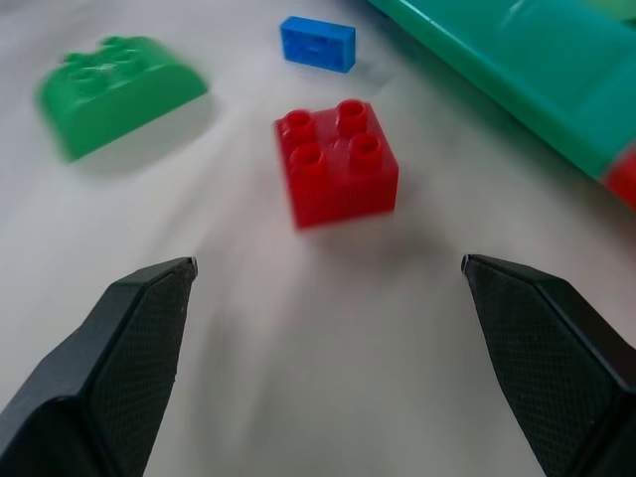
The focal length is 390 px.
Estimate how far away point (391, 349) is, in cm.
9.7
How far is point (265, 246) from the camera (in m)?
0.12
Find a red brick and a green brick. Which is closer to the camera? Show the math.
Red brick: at (338, 163), depth ≈ 11.1 cm
Green brick: at (118, 91), depth ≈ 14.7 cm
Depths: 11.1 < 14.7
Closer to the camera: red brick
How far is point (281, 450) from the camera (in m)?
0.09
